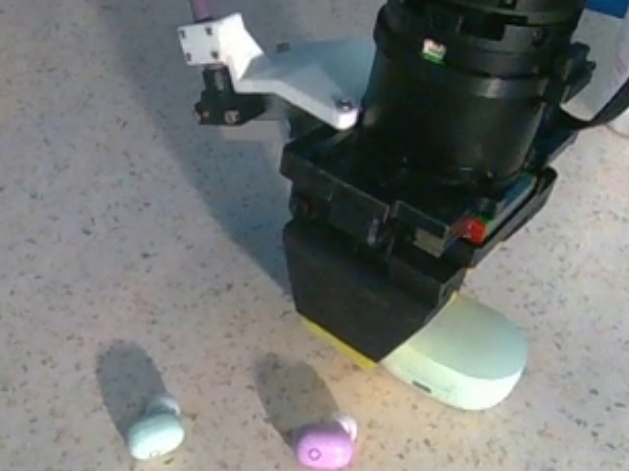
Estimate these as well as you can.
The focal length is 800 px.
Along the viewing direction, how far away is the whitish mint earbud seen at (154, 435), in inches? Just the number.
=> 11
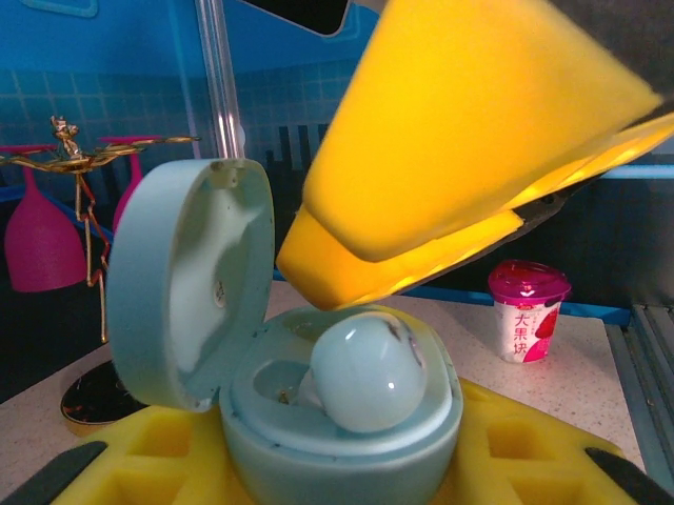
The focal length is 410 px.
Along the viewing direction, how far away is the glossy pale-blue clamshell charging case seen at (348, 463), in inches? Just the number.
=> 2
